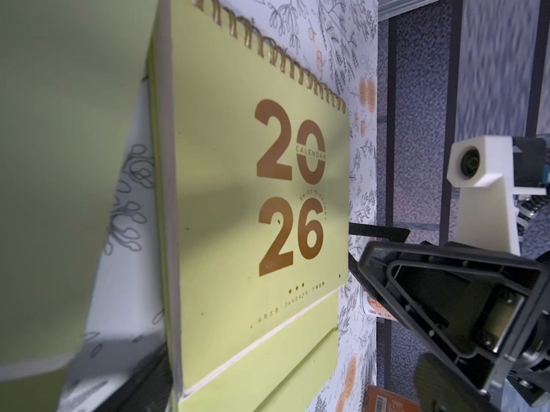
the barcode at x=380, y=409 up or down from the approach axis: down
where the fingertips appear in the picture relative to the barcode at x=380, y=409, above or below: above
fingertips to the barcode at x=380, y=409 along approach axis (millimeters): 152
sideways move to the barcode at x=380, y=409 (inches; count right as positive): 5.2
